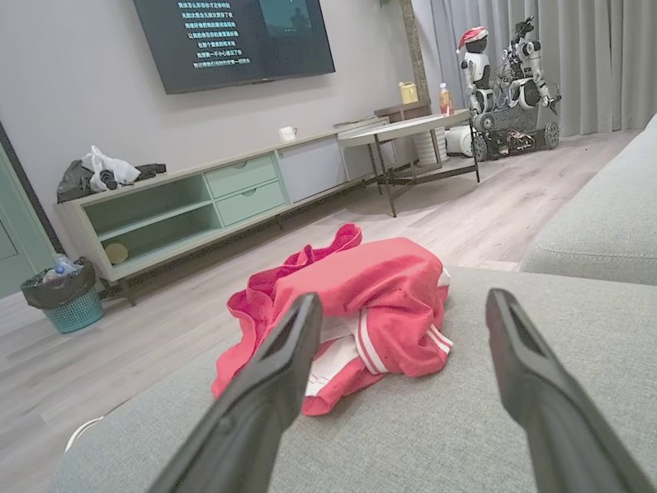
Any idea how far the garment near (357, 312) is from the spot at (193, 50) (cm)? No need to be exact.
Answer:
244 cm
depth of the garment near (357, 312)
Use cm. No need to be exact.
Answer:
36 cm
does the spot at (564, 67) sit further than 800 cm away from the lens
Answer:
no
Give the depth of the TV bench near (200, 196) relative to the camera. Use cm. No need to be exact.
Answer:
229 cm
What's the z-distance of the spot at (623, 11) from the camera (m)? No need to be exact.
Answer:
2.77 m
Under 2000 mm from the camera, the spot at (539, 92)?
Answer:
no
